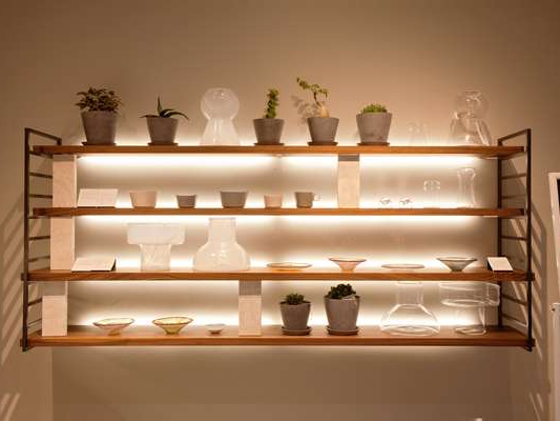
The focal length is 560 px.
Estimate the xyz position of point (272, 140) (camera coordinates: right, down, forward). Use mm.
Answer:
(-36, -345, 2789)

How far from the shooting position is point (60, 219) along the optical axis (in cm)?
278

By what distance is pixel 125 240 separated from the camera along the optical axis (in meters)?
3.02

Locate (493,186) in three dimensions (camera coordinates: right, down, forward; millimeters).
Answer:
(1145, -127, 3024)

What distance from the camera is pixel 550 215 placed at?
3.04 meters

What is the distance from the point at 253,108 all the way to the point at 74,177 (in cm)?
98

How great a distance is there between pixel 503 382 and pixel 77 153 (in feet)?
8.20

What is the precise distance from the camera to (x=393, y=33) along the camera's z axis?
10.0 feet

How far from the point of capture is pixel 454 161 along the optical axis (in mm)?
3018

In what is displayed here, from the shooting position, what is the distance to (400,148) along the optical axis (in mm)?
2769

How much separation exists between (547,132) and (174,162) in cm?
202

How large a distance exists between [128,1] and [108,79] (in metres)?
0.43

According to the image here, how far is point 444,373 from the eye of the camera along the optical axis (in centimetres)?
300

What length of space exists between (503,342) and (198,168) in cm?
176

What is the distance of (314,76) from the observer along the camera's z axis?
303cm

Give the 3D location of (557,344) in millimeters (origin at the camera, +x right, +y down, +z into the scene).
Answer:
(1155, 558, 2342)

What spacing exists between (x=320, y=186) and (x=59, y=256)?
1373mm

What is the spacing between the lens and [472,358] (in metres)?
3.00
